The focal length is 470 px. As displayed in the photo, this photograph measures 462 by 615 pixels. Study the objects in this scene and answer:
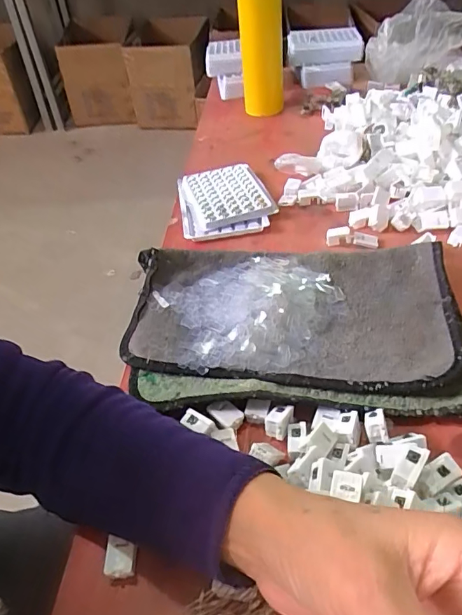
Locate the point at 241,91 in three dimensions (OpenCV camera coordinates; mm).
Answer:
(19, -379, 857)

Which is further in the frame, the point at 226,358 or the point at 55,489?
the point at 226,358

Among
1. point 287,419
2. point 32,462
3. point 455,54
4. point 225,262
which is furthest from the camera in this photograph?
point 455,54

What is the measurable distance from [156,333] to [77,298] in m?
1.061

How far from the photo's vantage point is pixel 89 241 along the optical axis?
4.944 ft

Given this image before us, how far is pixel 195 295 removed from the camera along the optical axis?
0.458 metres

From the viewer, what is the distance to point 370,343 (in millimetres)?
400

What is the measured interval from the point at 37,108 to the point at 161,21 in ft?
2.041

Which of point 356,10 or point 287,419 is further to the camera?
point 356,10

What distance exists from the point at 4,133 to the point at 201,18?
0.911 m

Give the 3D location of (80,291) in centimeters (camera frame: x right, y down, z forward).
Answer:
(-44.7, -4.4, 142.3)

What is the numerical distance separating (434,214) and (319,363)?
0.250 m

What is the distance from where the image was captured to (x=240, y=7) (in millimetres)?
738

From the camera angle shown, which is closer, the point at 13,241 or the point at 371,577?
the point at 371,577

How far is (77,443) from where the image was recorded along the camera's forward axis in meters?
0.281

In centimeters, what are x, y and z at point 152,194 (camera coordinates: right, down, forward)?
(-27.0, -38.9, 166.9)

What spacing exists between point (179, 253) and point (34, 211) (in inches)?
54.65

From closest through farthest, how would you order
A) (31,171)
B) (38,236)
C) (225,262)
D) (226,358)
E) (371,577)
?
(371,577) < (226,358) < (225,262) < (38,236) < (31,171)

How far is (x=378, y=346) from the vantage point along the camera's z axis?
398 millimetres

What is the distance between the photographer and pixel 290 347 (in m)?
0.399

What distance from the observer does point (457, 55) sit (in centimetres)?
77.1

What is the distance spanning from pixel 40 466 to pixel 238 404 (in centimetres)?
14.2

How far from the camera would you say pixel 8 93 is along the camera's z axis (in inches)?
77.51
